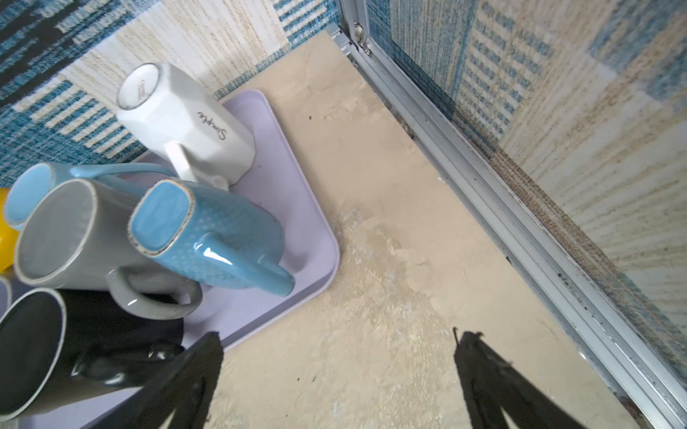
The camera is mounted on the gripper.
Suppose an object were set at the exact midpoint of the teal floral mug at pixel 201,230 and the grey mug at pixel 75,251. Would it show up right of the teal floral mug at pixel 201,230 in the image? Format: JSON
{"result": "no"}

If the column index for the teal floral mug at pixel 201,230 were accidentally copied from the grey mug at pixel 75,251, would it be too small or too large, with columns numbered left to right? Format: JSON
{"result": "too small"}

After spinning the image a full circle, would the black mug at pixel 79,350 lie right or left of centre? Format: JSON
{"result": "left"}

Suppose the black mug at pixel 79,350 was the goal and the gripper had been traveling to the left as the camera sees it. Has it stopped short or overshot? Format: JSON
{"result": "stopped short"}

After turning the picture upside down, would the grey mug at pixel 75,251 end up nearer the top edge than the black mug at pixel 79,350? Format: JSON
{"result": "no"}

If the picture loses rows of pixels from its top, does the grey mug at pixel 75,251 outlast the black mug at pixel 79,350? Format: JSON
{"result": "no"}

